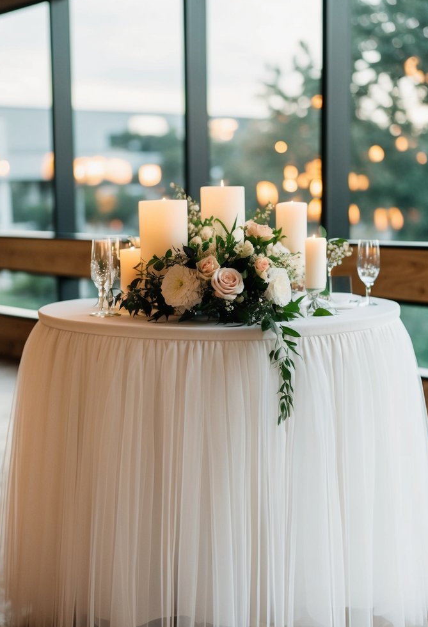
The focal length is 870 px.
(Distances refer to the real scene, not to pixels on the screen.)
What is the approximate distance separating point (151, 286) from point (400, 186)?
35.3 ft

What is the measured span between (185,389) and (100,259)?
54 cm

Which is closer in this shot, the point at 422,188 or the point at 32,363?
the point at 32,363

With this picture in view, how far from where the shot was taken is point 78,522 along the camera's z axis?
2219 mm

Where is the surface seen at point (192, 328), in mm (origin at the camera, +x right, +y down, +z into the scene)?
(-53, 36, 2126)

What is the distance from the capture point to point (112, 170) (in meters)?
16.6

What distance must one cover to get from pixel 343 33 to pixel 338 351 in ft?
9.92

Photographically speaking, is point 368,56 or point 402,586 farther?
point 368,56

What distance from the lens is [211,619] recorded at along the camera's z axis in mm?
2140

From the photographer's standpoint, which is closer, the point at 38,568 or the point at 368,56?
the point at 38,568

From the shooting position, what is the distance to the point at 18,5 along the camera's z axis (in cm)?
724

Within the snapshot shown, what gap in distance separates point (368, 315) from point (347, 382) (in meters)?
0.22

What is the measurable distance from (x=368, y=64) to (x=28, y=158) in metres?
4.95

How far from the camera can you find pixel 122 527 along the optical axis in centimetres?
213

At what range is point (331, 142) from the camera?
15.6 feet

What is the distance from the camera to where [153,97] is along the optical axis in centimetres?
1553

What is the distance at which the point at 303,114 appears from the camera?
14.9 meters

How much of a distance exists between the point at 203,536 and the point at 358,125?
11.1m

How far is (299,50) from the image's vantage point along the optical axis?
14.3 metres

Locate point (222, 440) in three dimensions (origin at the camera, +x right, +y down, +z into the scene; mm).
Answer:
(21, 303, 2087)

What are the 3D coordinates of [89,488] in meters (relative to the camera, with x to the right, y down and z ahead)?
(-0.31, 0.44, 2.20)
